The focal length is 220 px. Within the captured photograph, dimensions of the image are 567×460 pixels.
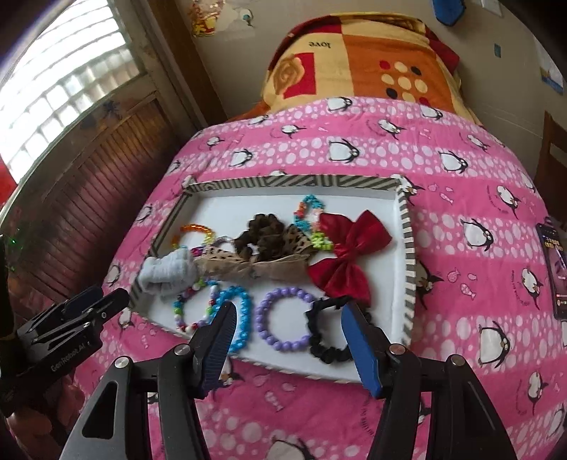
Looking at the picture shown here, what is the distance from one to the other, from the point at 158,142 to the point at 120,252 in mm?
396

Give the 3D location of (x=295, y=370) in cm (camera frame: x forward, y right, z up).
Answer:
(18.2, 0.9, -11.2)

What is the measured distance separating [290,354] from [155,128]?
2.284ft

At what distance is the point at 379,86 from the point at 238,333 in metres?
0.532

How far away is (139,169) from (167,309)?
474 millimetres

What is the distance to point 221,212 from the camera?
0.324 meters

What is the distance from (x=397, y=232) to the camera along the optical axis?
231mm

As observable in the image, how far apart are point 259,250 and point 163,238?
0.574 feet

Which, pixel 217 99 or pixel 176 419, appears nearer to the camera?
pixel 176 419

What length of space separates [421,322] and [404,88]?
476 mm

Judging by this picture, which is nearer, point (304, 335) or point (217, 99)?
point (304, 335)

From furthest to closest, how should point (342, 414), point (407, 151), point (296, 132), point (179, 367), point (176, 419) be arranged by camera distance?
point (296, 132)
point (407, 151)
point (342, 414)
point (179, 367)
point (176, 419)

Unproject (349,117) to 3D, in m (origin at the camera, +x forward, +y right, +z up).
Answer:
(0.349, 0.122, 0.257)

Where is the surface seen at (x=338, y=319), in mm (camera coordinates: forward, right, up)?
(200, 51, -66)

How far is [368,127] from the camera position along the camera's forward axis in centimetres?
32.7

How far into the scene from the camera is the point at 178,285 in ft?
0.813

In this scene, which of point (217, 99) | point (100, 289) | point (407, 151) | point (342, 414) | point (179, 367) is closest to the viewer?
point (179, 367)

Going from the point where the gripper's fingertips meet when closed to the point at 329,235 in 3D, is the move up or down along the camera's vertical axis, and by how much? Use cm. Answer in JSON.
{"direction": "up", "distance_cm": 5.3}

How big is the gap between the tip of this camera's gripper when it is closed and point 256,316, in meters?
0.101

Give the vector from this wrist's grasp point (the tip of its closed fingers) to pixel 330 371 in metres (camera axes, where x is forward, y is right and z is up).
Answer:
(0.045, 0.040, -0.073)

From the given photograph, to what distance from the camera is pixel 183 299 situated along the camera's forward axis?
25.1cm

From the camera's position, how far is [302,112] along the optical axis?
1.289ft

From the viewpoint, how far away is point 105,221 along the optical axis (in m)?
0.414

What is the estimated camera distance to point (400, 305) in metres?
0.182

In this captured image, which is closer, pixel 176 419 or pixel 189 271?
pixel 176 419

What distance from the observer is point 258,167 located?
36.3 cm

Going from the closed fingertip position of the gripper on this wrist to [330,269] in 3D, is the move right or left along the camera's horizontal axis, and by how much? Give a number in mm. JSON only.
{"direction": "right", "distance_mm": 43}
